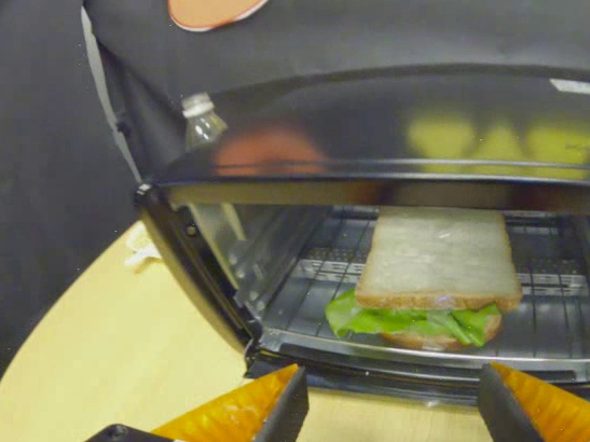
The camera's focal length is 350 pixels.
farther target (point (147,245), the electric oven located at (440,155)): Point (147,245).
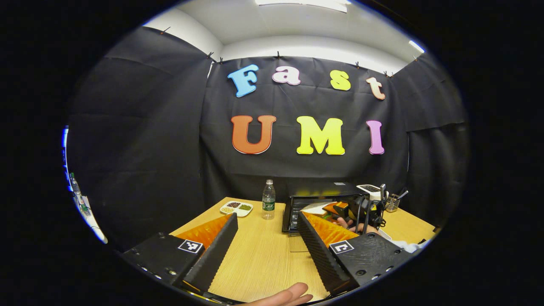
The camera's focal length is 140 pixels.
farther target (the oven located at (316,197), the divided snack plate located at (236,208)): The divided snack plate.
